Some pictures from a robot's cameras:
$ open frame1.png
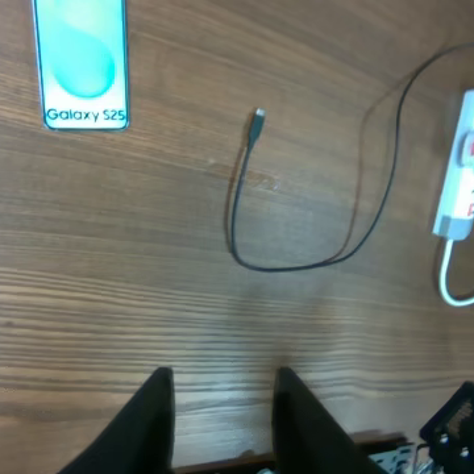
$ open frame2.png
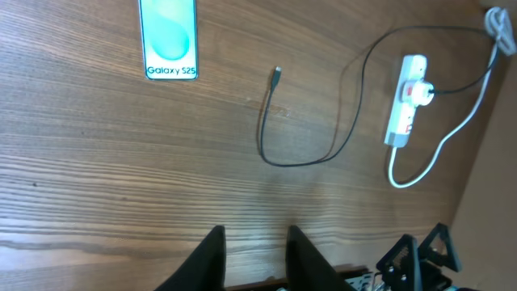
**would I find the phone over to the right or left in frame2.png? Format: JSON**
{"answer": "left"}

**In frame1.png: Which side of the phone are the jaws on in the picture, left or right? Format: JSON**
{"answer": "right"}

